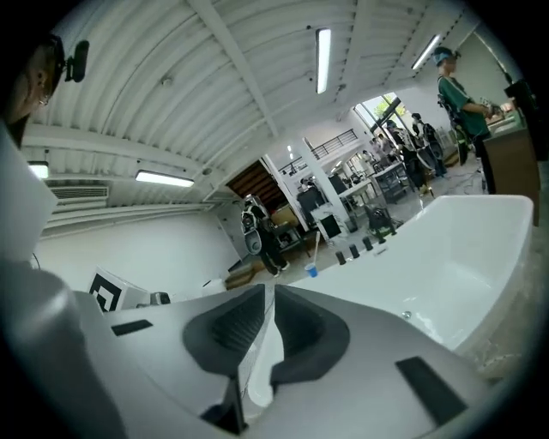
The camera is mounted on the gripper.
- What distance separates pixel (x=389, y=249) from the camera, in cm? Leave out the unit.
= 63.3
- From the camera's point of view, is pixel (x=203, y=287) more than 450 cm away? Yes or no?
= no
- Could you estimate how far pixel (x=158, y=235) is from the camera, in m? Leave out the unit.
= 2.372
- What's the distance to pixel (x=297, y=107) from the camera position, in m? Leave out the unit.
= 2.170
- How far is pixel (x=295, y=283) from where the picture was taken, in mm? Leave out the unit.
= 856
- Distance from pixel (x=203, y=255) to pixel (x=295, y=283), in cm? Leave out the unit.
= 329.5
